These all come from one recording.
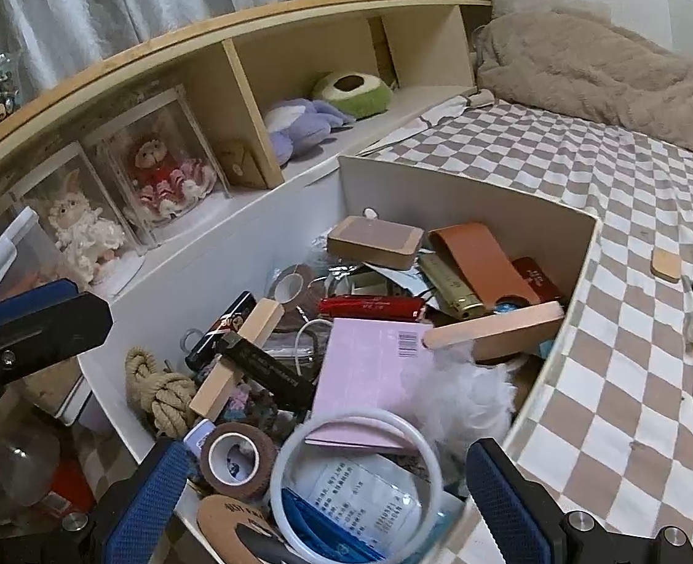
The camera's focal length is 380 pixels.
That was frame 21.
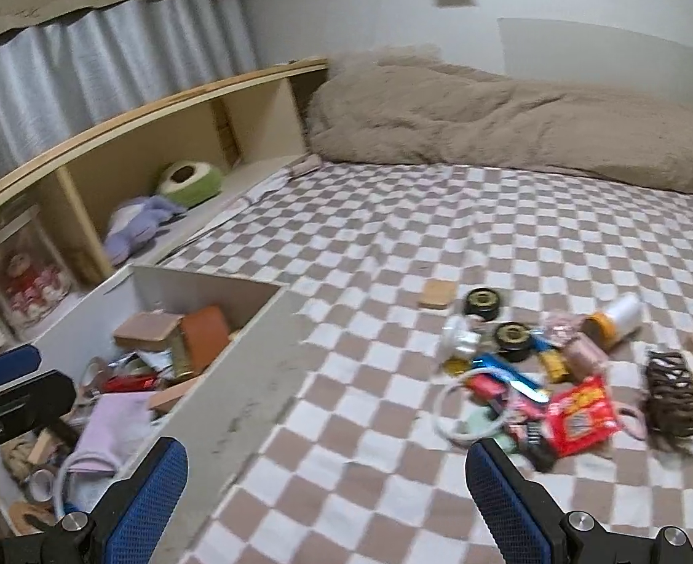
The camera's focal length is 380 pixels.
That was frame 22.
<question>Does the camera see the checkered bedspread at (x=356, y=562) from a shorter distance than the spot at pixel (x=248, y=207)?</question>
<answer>yes</answer>
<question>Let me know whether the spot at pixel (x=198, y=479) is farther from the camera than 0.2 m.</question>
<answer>yes</answer>
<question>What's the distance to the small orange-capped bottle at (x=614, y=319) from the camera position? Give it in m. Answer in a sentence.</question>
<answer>Seen from the camera, the small orange-capped bottle at (x=614, y=319) lies at a depth of 0.334 m.</answer>
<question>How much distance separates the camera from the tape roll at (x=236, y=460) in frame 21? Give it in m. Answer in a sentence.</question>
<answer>From where the picture was taken, the tape roll at (x=236, y=460) in frame 21 is about 0.187 m away.</answer>
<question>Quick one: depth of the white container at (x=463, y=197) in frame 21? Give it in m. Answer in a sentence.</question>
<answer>The estimated depth of the white container at (x=463, y=197) in frame 21 from the camera is 0.316 m.</answer>
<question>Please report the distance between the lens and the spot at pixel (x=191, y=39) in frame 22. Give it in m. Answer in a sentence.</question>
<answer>The spot at pixel (x=191, y=39) in frame 22 is at a depth of 0.979 m.</answer>
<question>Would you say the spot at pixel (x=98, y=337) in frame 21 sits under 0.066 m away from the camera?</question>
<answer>no</answer>
